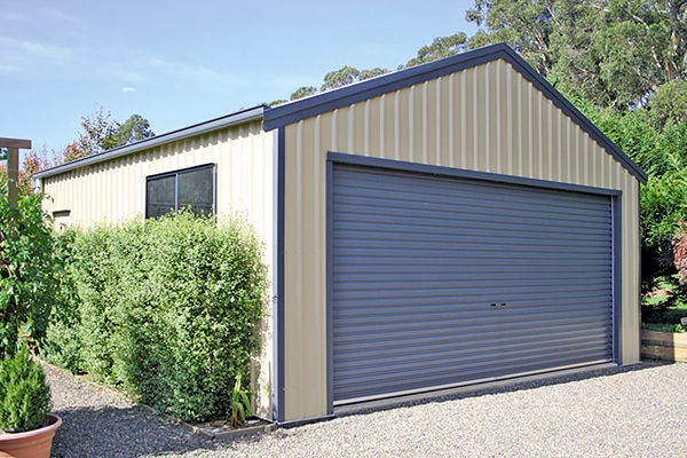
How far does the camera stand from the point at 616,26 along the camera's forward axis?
98.6ft

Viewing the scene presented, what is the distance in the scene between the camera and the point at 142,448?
538cm

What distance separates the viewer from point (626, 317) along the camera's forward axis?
1012 cm

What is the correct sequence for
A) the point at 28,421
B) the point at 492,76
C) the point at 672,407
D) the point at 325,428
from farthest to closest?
the point at 492,76 > the point at 672,407 > the point at 325,428 > the point at 28,421

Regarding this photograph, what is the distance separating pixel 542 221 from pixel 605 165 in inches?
71.4

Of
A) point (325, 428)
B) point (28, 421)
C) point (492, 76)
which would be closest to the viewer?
point (28, 421)

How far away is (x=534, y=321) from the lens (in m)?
8.82

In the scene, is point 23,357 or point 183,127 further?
point 183,127

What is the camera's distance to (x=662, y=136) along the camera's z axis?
64.2ft

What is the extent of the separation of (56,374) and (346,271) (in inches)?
186

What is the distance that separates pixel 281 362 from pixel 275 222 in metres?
1.36

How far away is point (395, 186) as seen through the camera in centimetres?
733

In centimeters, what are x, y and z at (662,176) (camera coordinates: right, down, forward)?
(750, -123, 1477)

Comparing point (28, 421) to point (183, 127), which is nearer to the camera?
point (28, 421)

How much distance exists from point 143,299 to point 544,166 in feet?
19.1

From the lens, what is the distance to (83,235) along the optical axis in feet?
27.0

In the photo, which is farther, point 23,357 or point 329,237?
point 329,237

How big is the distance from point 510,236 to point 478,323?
1.33 metres

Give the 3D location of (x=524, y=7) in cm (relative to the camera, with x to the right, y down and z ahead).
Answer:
(1002, -1223, 3466)

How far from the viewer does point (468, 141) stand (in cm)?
815

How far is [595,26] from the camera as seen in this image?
104ft

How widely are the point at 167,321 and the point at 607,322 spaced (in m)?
7.00

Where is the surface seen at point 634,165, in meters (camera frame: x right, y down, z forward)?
(4.81, -1.05, 10.36)
